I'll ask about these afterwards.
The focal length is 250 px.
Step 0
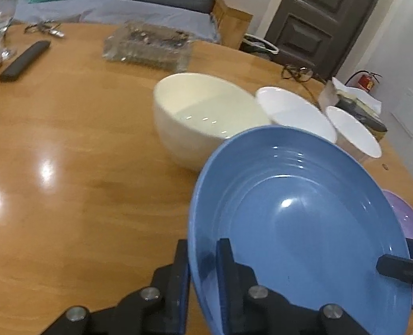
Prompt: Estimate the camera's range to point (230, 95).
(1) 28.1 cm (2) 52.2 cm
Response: (1) 28.1 cm

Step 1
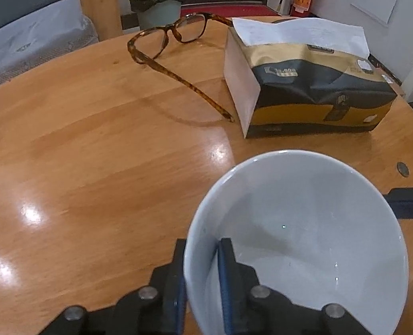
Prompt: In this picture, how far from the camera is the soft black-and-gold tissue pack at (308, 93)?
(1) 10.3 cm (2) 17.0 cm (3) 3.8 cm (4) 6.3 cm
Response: (2) 17.0 cm

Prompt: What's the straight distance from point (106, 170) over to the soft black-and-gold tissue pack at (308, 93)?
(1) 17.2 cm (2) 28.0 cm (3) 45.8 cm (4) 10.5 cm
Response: (1) 17.2 cm

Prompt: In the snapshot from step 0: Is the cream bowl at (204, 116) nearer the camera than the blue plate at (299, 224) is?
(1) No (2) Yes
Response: (1) No

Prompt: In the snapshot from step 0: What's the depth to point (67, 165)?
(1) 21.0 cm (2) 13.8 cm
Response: (1) 21.0 cm

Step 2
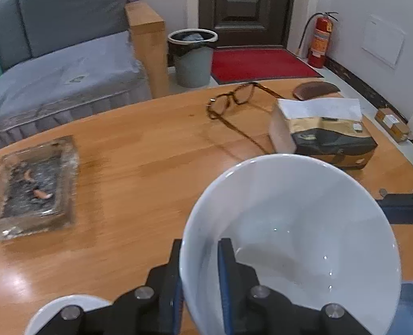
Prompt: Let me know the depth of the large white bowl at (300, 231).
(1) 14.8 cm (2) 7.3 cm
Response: (1) 14.8 cm

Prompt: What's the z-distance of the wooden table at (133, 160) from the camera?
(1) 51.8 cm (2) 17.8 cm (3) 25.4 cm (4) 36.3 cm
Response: (4) 36.3 cm

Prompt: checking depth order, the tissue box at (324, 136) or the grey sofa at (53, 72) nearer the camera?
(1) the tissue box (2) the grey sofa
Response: (1) the tissue box

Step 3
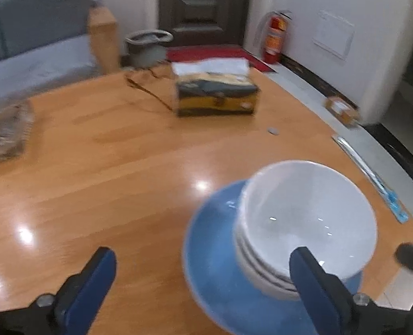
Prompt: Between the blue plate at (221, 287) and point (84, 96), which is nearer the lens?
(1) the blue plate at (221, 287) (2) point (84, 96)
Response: (1) the blue plate at (221, 287)

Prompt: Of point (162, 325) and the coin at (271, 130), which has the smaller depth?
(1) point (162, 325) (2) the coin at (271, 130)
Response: (1) point (162, 325)

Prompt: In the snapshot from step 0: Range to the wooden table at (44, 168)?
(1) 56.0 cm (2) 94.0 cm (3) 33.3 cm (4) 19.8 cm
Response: (4) 19.8 cm

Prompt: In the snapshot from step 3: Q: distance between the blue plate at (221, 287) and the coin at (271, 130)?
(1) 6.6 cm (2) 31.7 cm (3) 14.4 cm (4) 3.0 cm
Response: (2) 31.7 cm

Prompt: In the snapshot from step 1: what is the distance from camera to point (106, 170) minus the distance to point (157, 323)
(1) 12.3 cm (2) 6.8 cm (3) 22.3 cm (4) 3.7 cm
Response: (1) 12.3 cm

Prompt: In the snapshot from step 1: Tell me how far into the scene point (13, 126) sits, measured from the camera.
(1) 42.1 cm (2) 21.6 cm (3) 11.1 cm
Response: (2) 21.6 cm

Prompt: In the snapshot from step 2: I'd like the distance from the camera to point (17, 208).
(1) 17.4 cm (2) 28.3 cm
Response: (2) 28.3 cm

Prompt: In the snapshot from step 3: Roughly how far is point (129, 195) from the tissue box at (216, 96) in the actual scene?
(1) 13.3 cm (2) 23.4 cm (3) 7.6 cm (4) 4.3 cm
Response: (2) 23.4 cm

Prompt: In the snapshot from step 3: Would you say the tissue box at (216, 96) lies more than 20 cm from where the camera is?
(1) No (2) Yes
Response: (2) Yes

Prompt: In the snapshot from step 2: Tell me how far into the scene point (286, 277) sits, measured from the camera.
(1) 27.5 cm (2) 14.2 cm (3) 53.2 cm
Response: (2) 14.2 cm

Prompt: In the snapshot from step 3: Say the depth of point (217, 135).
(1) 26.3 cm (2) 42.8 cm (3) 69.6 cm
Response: (2) 42.8 cm

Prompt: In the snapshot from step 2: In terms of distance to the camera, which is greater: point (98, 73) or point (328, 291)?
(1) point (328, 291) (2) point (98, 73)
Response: (2) point (98, 73)

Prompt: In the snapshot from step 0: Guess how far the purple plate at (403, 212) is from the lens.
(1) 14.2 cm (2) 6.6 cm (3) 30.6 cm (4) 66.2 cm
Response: (3) 30.6 cm

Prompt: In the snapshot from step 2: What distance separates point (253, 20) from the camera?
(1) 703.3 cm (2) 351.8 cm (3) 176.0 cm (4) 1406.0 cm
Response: (3) 176.0 cm

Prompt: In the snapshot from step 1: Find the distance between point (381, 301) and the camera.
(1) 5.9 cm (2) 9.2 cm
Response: (2) 9.2 cm

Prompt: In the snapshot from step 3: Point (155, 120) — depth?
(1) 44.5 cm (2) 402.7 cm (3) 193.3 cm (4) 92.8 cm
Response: (1) 44.5 cm

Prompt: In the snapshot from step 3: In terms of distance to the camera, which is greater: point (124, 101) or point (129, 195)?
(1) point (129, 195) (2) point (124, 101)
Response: (2) point (124, 101)

